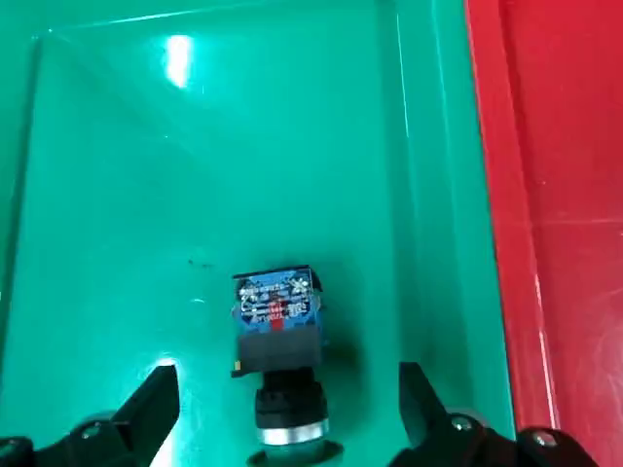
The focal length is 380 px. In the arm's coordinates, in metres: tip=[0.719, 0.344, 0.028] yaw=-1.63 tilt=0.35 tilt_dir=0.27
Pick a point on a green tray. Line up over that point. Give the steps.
Green tray: pixel (208, 145)
Going straight down, the gripper lands at: (292, 367)
Gap right in the picture: about -0.049 m
Gap up in the picture: about 0.110 m
Picture right, in the arm's axes = (cos(yaw), sin(yaw)) = (cos(-1.63), sin(-1.63)) = (-0.059, -0.998)
Picture up, in the arm's axes = (-sin(yaw), cos(yaw)) = (0.998, -0.059)
Move = gap right * picture right + gap up * picture up = -0.049 * (-0.059, -0.998) + 0.110 * (0.998, -0.059) = (0.113, 0.042) m
New position = tip + move = (0.719, 0.344) + (0.113, 0.042) = (0.832, 0.386) m
Length of the move = sqrt(0.113^2 + 0.042^2) = 0.121 m
Already lined up (within 0.02 m)? 0.121 >= 0.02, so no
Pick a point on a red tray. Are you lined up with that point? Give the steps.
Red tray: pixel (548, 57)
Going straight down, the gripper lands at: (292, 367)
Gap right in the picture: about 0.127 m
Gap up in the picture: about 0.145 m
Picture right, in the arm's axes = (cos(yaw), sin(yaw)) = (cos(-1.63), sin(-1.63)) = (-0.059, -0.998)
Picture up, in the arm's axes = (-sin(yaw), cos(yaw)) = (0.998, -0.059)
Move = gap right * picture right + gap up * picture up = 0.127 * (-0.059, -0.998) + 0.145 * (0.998, -0.059) = (0.137, -0.135) m
New position = tip + move = (0.719, 0.344) + (0.137, -0.135) = (0.856, 0.209) m
Length of the move = sqrt(0.137^2 + (-0.135)^2) = 0.192 m
Lined up (within 0.02 m)? 0.192 >= 0.02, so no
